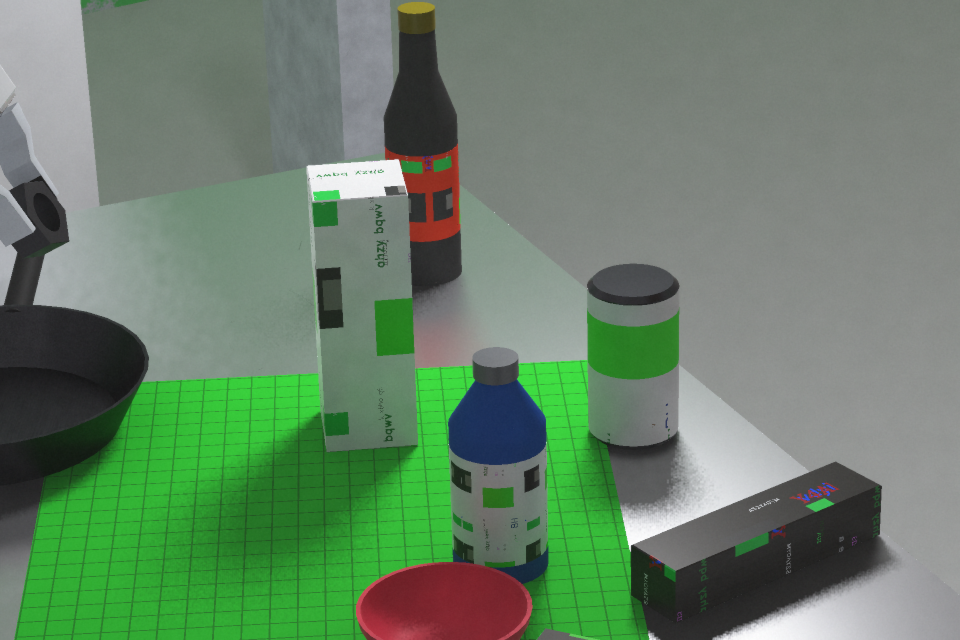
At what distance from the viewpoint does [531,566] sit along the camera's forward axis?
5.812 feet

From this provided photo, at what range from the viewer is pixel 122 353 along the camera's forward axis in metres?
2.04

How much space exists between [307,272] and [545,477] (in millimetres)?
536

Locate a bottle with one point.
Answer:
(499, 471)

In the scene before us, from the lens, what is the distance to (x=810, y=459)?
3451mm

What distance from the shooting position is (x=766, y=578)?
1761 mm

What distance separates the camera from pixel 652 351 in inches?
74.99

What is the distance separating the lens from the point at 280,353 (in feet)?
6.90

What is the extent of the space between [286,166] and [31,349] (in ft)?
6.61

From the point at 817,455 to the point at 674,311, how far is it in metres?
1.59

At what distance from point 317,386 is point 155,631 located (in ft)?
1.18

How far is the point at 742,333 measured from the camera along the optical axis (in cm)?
379.8

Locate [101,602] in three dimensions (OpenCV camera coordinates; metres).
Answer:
(-0.250, 0.186, 1.765)

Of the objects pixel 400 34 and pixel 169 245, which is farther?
pixel 169 245

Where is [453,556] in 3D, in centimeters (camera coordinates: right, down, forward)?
(-1.8, 15.8, 179.0)

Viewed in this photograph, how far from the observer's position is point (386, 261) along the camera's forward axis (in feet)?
6.20

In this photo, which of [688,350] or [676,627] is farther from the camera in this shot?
[688,350]

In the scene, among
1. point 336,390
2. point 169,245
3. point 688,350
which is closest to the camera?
point 336,390
